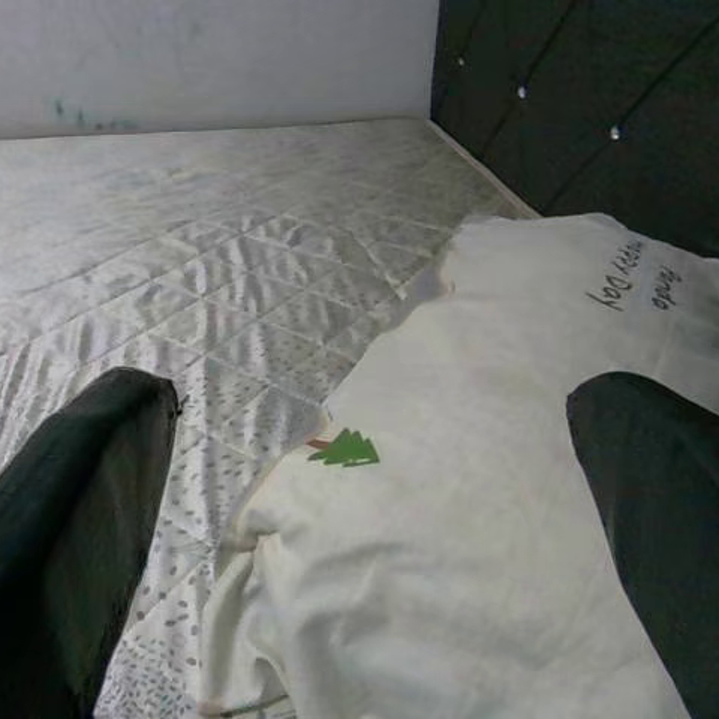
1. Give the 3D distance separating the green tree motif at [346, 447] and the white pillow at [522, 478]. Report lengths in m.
0.115
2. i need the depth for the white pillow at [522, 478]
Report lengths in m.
0.375
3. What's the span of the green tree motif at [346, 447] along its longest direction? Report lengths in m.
0.047
